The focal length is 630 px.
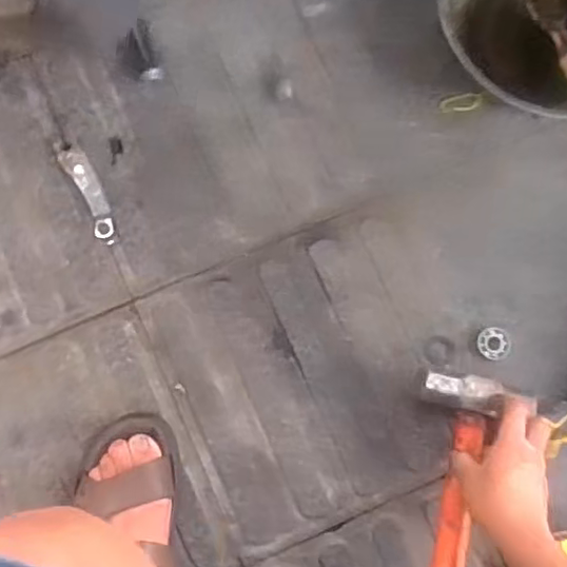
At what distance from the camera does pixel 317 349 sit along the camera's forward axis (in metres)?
0.67

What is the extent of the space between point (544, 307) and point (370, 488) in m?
0.27

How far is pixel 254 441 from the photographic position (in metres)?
0.65

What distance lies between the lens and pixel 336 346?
2.206 feet

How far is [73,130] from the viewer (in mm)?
684

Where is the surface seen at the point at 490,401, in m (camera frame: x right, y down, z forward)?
(0.204, 0.116, 0.627)

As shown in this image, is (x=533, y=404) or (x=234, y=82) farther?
(x=234, y=82)

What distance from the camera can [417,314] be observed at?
27.16 inches

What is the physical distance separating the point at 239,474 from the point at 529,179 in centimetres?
45.4

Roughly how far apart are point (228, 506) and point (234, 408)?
10.1cm

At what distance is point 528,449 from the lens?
565 millimetres

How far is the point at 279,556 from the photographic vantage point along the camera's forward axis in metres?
0.64

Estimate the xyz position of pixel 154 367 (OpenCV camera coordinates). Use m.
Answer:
(-0.136, 0.088, 0.659)

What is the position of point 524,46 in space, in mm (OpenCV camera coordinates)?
(271, -265, 741)

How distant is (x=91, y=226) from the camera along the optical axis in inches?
26.36

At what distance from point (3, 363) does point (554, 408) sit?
577 mm

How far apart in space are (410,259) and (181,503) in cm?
35.6

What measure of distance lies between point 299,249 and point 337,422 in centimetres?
18.8

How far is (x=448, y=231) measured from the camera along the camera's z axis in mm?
714

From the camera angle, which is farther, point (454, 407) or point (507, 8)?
point (507, 8)

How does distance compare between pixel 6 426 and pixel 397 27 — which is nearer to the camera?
pixel 6 426
